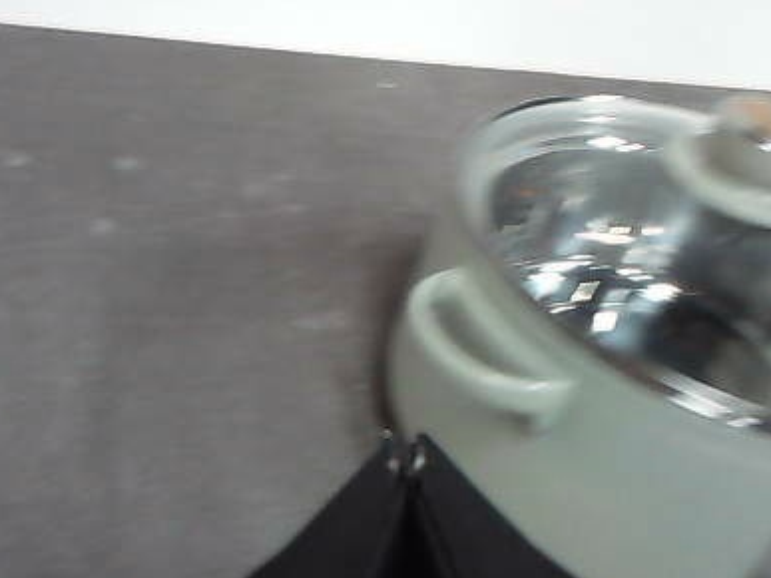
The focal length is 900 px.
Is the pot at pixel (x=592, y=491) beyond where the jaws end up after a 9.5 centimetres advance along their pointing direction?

Yes

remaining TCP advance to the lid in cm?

35.7 centimetres

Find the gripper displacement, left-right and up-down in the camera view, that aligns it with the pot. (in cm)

Right by 6.8 centimetres / down by 11.7 centimetres

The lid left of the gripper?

No

